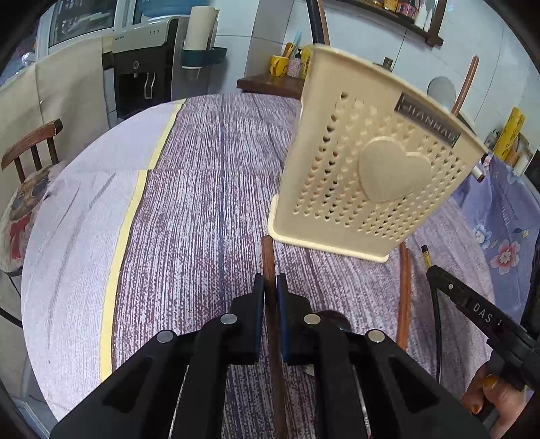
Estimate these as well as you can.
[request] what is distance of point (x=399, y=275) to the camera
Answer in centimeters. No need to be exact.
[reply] 18 cm
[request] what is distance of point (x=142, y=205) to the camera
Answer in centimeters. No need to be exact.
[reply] 17 cm
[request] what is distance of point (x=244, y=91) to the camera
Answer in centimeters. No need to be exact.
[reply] 66 cm
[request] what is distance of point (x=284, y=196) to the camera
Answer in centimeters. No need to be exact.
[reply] 15 cm
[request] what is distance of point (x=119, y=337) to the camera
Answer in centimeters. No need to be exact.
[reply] 10 cm
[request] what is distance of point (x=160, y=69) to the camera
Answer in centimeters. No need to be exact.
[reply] 44 cm
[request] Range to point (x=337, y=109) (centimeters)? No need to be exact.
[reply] 9 cm
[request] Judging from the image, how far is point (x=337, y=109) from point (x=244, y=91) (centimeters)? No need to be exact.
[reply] 75 cm
